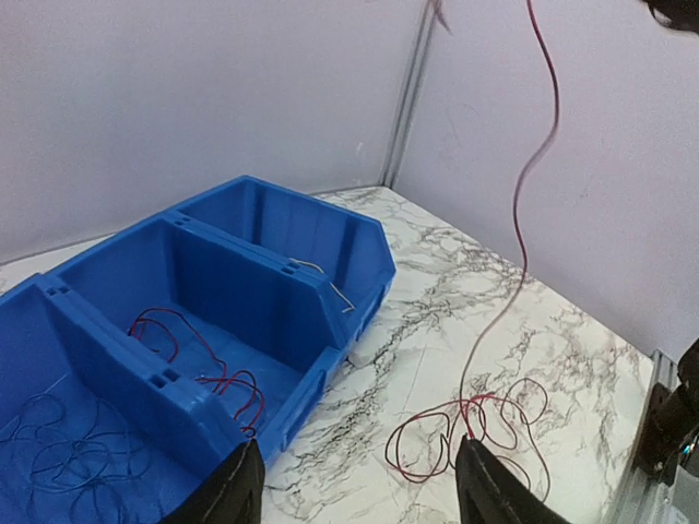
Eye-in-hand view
> How far does the TCP still need to travel forward to reach the level of the blue bin at [256, 310]? No need to be exact.
236 millimetres.
> How big is the sideways gap from the hand to the blue bin at [256, 310], and which way? No need to be exact.
Left by 99 millimetres.
